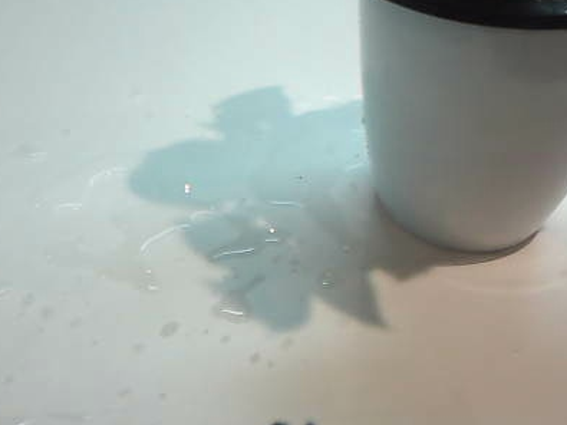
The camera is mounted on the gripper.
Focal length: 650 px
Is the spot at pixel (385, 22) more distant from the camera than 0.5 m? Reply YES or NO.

NO

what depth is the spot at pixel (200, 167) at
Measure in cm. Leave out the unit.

35.3

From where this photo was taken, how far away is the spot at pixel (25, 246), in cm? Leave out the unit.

30.4

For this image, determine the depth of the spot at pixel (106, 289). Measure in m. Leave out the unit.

0.286

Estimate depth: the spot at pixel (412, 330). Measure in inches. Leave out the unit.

10.6

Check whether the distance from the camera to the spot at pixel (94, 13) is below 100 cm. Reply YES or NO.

YES

